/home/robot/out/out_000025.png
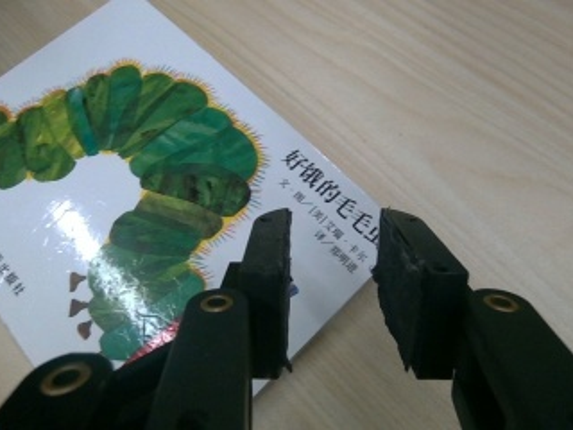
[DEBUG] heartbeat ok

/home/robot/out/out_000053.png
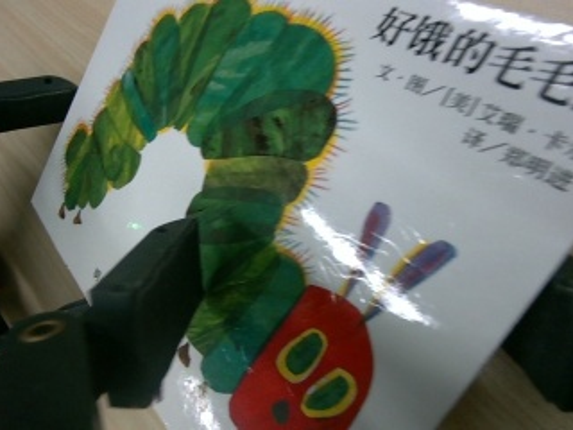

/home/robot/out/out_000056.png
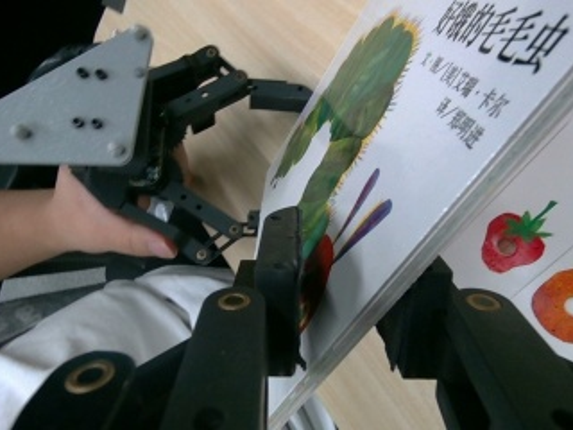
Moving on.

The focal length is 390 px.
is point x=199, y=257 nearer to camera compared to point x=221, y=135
Yes.

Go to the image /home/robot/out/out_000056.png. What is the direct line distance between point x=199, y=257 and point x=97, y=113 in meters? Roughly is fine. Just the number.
0.09

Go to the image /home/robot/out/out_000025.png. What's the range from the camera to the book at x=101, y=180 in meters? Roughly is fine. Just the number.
0.16

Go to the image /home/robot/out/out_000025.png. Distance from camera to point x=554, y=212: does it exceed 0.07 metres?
Yes.

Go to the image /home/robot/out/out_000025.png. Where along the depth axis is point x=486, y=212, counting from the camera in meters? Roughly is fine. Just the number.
0.16

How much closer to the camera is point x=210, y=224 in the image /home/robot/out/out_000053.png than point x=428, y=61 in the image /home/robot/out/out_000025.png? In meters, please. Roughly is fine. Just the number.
0.08

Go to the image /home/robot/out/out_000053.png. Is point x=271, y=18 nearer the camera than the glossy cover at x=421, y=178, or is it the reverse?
glossy cover at x=421, y=178

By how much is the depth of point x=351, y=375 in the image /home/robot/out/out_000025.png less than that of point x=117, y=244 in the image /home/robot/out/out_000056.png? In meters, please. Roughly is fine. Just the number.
0.08

